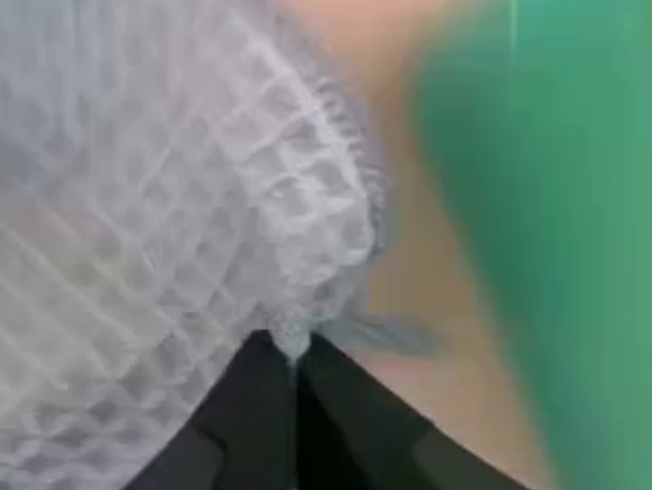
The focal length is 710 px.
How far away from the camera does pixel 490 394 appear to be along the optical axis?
0.517 ft

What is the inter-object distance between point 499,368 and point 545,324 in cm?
1.4

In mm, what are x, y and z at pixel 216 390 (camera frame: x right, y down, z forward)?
(-13, 17, 80)

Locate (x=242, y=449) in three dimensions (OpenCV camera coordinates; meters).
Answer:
(-0.008, 0.019, 0.067)

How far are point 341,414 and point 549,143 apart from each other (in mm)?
100

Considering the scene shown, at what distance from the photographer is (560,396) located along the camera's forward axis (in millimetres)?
163

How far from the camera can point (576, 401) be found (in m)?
0.164

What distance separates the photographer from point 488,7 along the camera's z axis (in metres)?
0.155

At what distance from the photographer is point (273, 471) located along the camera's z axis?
2.48 inches

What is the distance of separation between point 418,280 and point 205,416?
0.276 feet

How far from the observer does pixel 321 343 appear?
97 mm

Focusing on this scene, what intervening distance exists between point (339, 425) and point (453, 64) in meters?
0.098

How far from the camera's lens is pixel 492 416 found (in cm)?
15.8

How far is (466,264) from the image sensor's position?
15.4 cm

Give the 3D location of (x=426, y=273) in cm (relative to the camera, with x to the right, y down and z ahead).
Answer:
(2.0, 0.6, 15.1)

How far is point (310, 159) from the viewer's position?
0.409 feet

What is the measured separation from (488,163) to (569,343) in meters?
0.043
